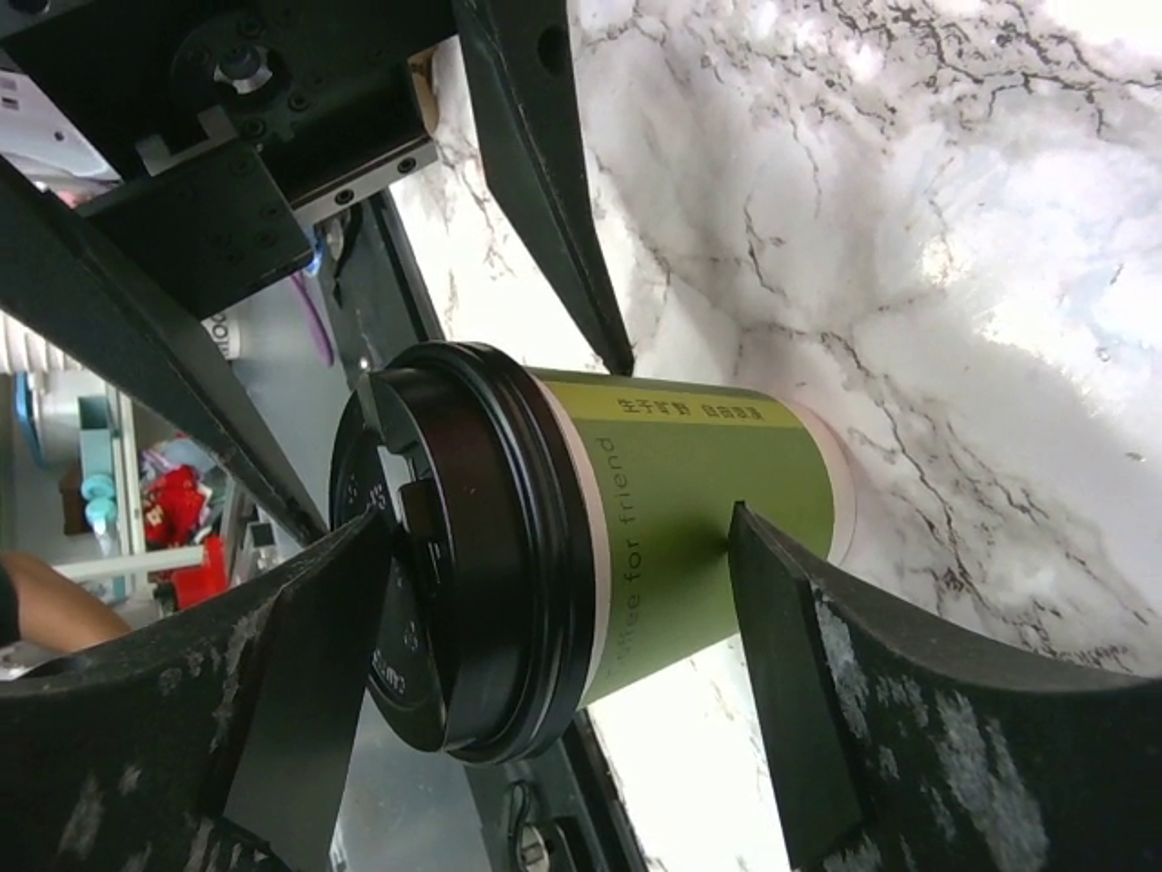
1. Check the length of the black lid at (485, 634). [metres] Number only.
0.085
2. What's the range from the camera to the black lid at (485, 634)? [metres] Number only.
0.123
